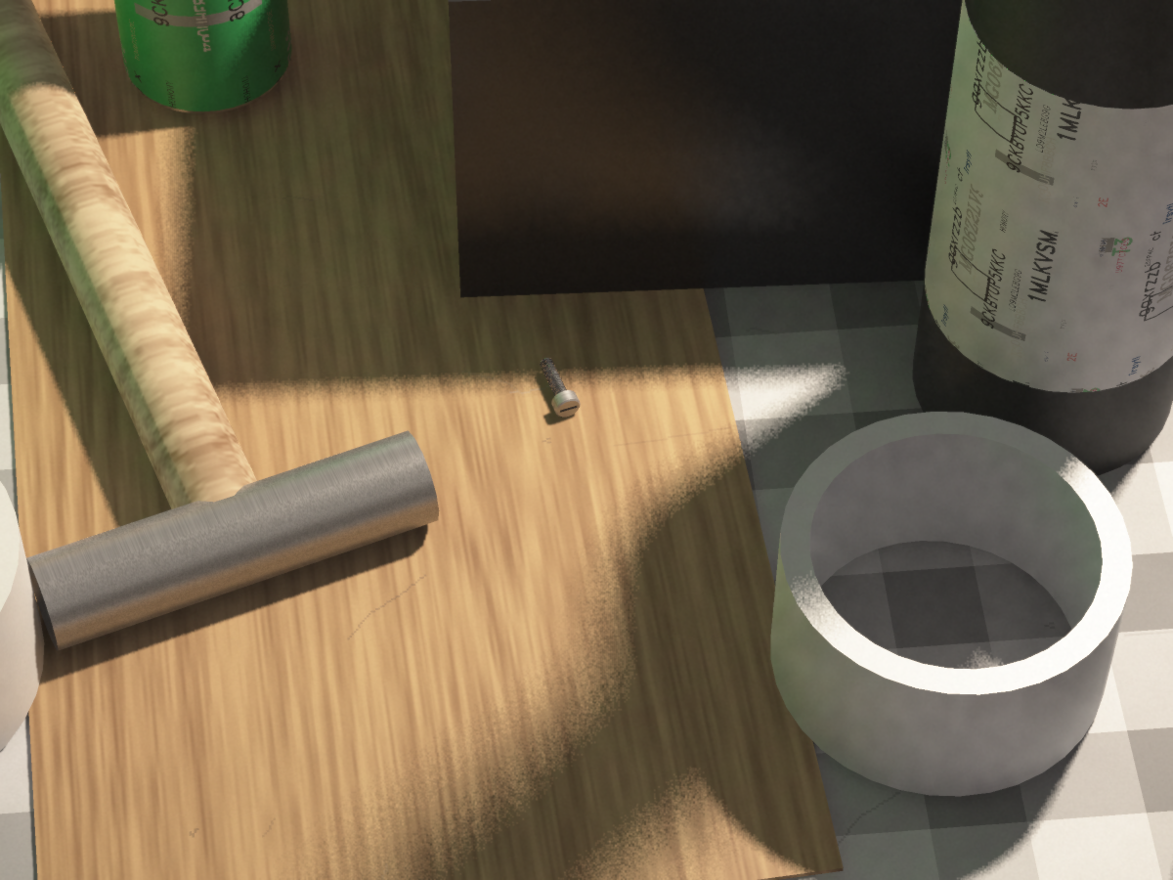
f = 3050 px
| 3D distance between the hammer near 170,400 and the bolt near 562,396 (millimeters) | 112 |
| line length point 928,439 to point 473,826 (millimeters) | 159 |
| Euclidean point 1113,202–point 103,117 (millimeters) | 338 |
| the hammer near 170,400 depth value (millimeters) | 851 |
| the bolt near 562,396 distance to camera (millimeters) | 876 |
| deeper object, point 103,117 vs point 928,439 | point 103,117 |
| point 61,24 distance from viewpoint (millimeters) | 981 |
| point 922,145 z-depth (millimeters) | 868 |
